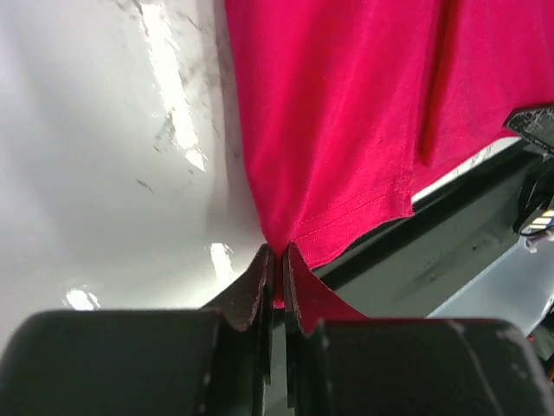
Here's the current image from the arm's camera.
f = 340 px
1. Taking depth into account, what's the distance between point (x=273, y=26) and point (x=20, y=61)? Say it as you would aloud.
seventy-one millimetres
2. Please tell me the depth of point (x=20, y=61) as seen from the camera. Say it as you would aloud.
eighty-three millimetres
3. Give me the range from the camera to point (x=469, y=115). Say it as you would aloud.
two hundred two millimetres
4. Which of point (x=221, y=250) and point (x=273, y=26) is at the front, depth-wise?
point (x=273, y=26)
